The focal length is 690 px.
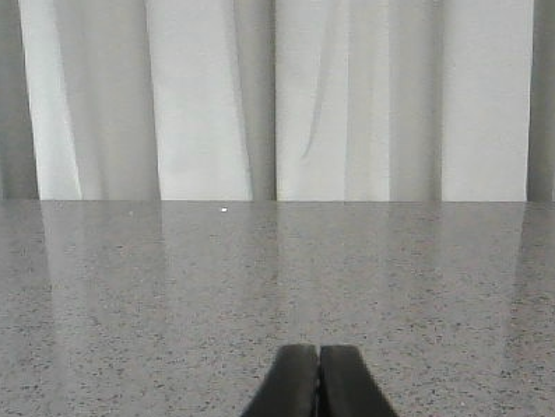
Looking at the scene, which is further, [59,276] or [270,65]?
[270,65]

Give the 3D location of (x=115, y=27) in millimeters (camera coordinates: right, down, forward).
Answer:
(-169, -189, 740)

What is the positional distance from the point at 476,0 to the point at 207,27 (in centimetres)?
27.3

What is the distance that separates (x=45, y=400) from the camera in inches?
15.02

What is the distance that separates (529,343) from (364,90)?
36.8 centimetres

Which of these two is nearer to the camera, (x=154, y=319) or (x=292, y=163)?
(x=154, y=319)

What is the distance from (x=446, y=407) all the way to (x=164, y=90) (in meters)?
0.496

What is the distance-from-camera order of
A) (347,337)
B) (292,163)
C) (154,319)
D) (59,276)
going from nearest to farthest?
(347,337), (154,319), (59,276), (292,163)

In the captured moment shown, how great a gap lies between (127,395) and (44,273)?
0.707 ft

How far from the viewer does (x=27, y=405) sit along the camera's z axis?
37.7 centimetres

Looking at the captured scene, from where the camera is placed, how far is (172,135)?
76.4cm

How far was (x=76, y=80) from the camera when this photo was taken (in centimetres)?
75.5

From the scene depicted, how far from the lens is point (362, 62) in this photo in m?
0.716

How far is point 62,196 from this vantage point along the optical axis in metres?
0.793

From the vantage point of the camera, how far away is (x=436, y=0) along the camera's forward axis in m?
0.703

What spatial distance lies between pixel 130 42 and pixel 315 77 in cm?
19.9

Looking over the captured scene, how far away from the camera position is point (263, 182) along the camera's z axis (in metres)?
0.785

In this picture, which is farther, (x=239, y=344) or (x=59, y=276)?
(x=59, y=276)

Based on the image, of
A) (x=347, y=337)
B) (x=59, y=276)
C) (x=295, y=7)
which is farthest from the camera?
(x=295, y=7)

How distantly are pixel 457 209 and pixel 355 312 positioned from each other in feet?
0.953

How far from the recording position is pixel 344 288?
523 mm

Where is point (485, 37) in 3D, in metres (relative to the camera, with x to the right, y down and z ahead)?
(0.212, -0.174, 0.696)

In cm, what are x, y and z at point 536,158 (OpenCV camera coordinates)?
(28.8, -5.5, 75.5)
